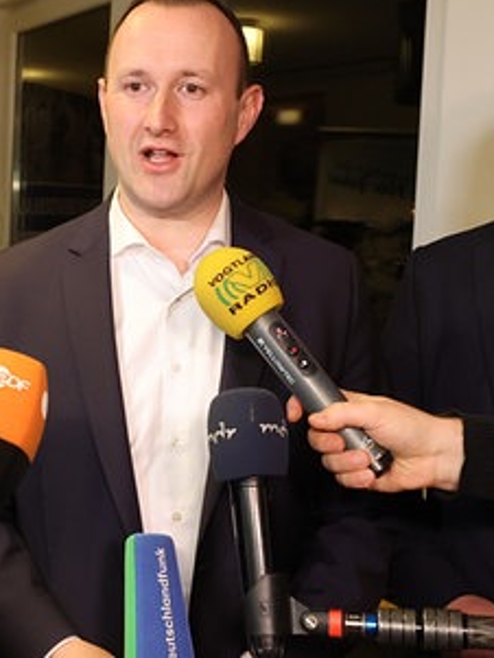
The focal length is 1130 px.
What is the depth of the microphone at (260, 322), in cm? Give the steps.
Opposite edges: (203, 255), (389, 466)
Physical size across the line of sight ~ 31.7 cm
Size in pixels = sqrt((389 - 203)**2 + (466 - 255)**2) = 281 px
Depth = focal length * physical size / size in pixels = 1130 * 31.7 / 281 = 127.5 cm
